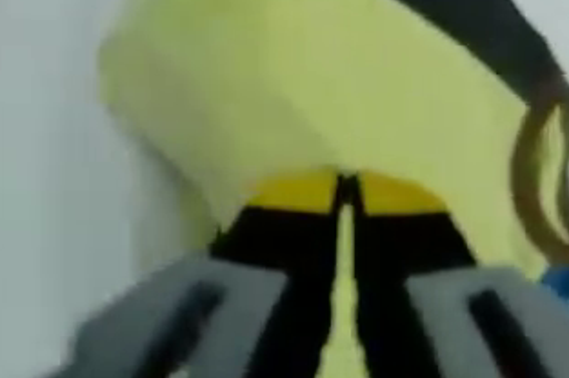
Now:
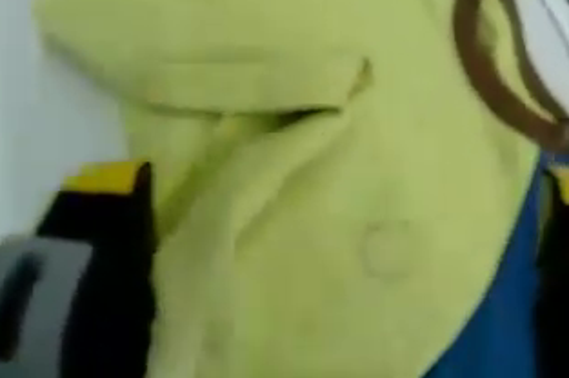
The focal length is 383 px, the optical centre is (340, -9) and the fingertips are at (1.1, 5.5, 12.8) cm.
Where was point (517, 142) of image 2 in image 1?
[533, 256]
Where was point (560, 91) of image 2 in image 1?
out of view
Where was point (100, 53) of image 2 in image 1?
[160, 139]
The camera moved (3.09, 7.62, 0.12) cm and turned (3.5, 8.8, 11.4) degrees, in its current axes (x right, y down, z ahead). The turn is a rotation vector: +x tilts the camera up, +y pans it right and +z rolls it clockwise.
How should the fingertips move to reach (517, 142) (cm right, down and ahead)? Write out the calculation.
Same point in image 1: (533, 256)
Lens distortion: too large to triangulate
Estimated depth ≈ 19.9 cm
Right of the camera ≈ 10.6 cm
Down from the camera ≈ 9.0 cm
From the fingertips = (right, down, depth) − fingertips = (10.6, 9.0, 19.9) − (1.1, 5.5, 12.8) = (9.5, 3.5, 7.1) cm
Between the fingers? no
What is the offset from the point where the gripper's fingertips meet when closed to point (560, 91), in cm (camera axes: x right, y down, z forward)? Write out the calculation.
Same point in image 1: out of view, so can't triangulate
Estimated depth ≈ 23.0 cm
Right of the camera ≈ 15.4 cm
Down from the camera ≈ 7.0 cm
From the fingertips = (right, down, depth) − fingertips = (15.4, 7.0, 23.0) − (1.1, 5.5, 12.8) = (14.3, 1.5, 10.2) cm
Between the fingers? no
